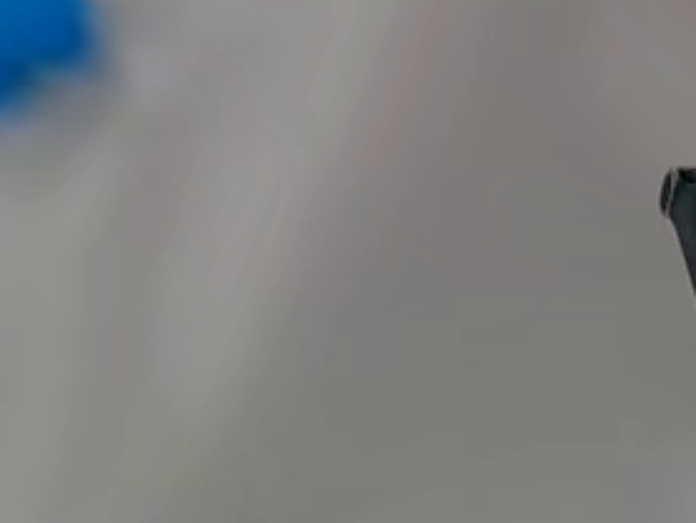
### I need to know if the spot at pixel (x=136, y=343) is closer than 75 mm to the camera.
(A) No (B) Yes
(A)

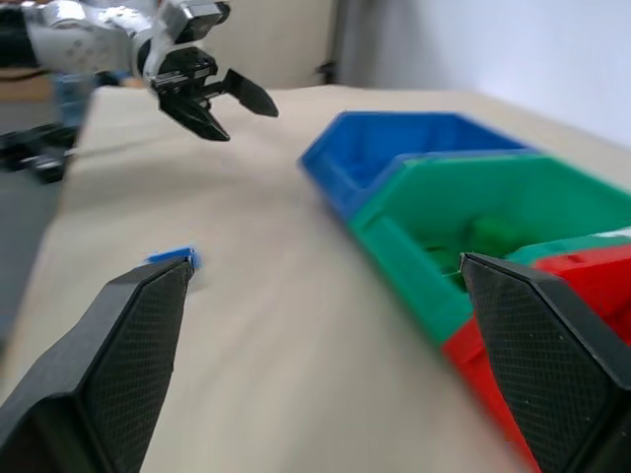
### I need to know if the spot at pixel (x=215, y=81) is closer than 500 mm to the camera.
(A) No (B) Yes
(B)

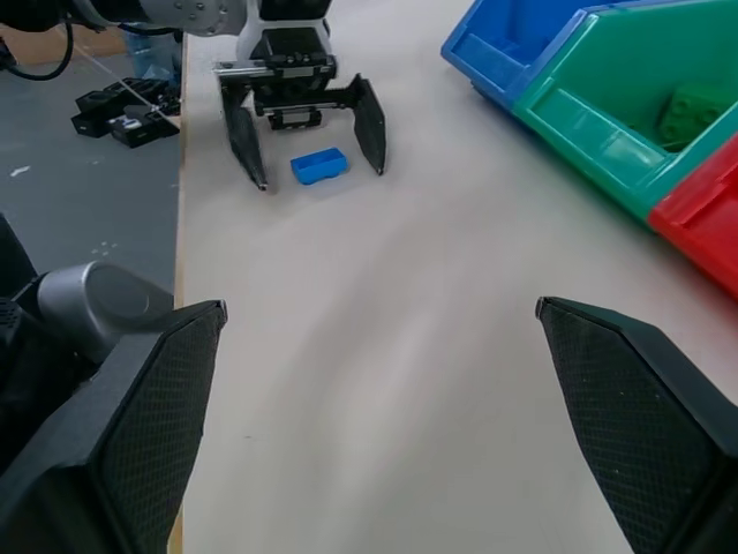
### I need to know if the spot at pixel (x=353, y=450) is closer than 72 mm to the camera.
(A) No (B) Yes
(A)

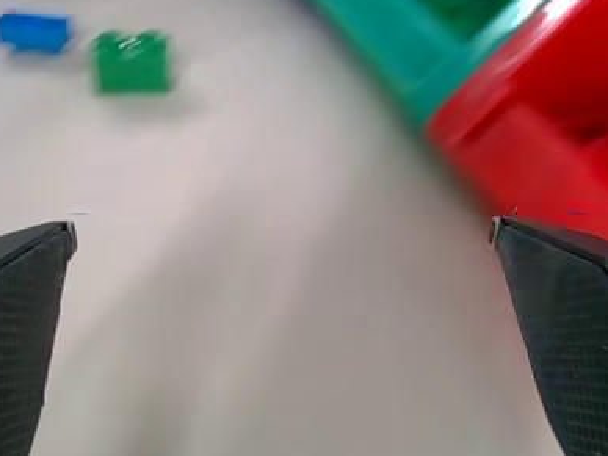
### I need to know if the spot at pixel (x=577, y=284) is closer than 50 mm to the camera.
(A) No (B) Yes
(A)

